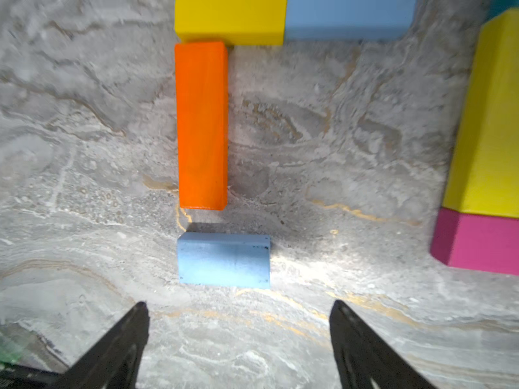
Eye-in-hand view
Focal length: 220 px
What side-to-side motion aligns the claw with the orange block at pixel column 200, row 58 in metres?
The side offset from the fingertips to the orange block at pixel column 200, row 58 works out to 0.026 meters to the left.
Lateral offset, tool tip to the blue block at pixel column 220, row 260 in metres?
The arm's lateral step to align the jaws with the blue block at pixel column 220, row 260 is 0.016 meters to the left.
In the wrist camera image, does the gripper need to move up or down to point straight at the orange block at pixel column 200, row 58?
For the fingers to point right at the orange block at pixel column 200, row 58, the wrist-cam view says move up.
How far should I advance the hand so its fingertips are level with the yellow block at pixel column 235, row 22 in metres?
For the fingertips to be even with the yellow block at pixel column 235, row 22, the arm must advance 0.081 meters.
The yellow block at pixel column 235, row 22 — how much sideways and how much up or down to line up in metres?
The in-plane displacement between the gripper axis and the yellow block at pixel column 235, row 22 amounts to 0.005 meters to the left and 0.111 meters up.
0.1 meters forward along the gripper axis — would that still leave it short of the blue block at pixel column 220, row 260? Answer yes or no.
no
